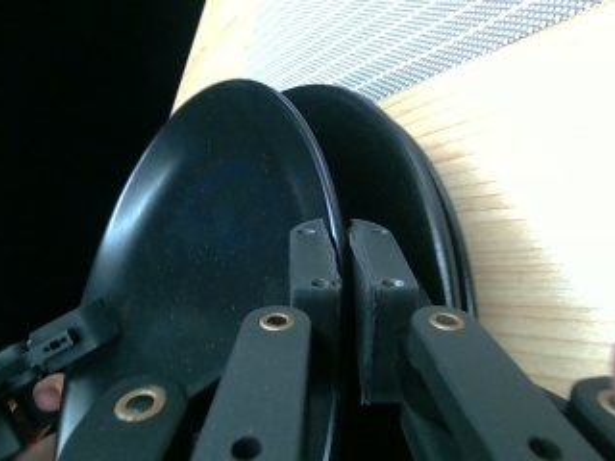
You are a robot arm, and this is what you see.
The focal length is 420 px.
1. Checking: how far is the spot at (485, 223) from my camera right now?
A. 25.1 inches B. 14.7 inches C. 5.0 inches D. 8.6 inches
C. 5.0 inches
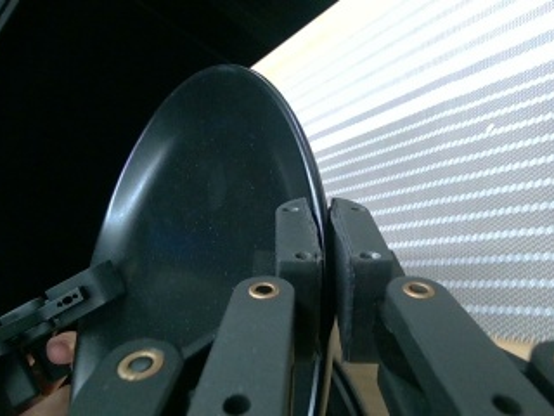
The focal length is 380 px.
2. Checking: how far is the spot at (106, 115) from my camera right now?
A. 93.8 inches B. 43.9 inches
B. 43.9 inches
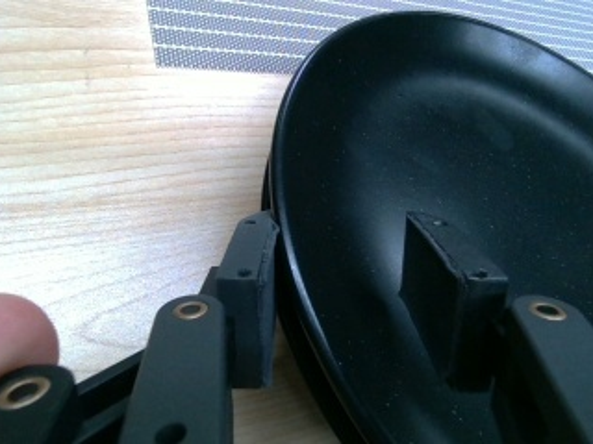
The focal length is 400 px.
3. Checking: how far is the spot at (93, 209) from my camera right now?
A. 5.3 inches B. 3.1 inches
A. 5.3 inches
